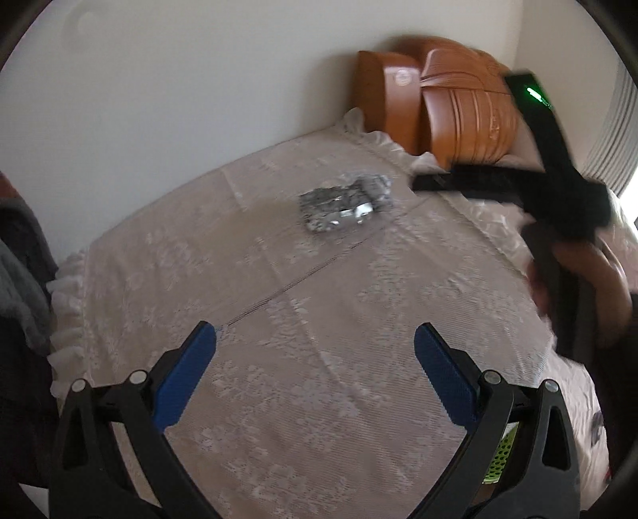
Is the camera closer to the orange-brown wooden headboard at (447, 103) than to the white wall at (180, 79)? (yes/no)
No.
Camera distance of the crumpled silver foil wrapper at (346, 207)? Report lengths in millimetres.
287 mm.
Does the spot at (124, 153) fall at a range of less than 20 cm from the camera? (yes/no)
No.
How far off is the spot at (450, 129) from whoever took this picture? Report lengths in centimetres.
53.9 cm.
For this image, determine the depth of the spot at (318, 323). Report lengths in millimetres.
244 mm.
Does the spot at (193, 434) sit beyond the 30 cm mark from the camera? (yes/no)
No.
